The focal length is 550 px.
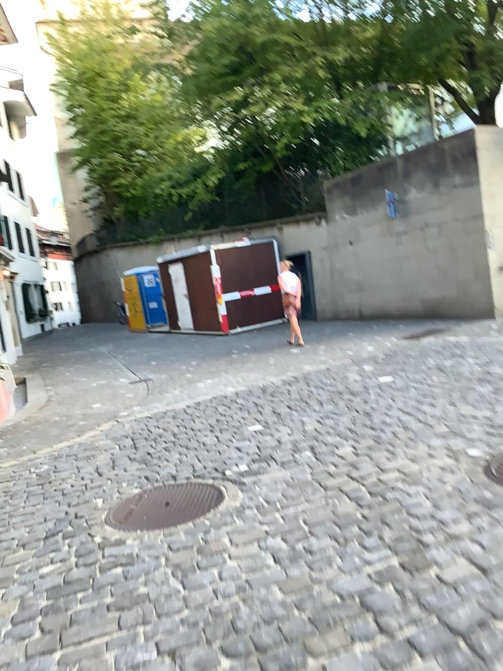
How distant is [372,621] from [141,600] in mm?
969

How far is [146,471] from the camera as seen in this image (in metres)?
4.09

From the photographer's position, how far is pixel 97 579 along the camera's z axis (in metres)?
2.58

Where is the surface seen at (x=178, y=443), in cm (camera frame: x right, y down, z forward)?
(-62, 99, 476)

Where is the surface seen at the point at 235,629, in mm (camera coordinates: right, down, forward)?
(-54, 1108, 2041)

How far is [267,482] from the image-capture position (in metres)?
3.51

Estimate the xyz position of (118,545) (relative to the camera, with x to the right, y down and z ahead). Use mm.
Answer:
(-692, 1134, 2896)

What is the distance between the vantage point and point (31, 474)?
14.7ft

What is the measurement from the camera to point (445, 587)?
6.92 feet

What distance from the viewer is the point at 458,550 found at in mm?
2352

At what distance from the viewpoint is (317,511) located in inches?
116

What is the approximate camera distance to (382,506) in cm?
289

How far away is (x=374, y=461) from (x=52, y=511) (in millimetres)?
2116

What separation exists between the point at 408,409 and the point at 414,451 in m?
1.08

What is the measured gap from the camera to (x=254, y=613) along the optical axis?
83.4 inches
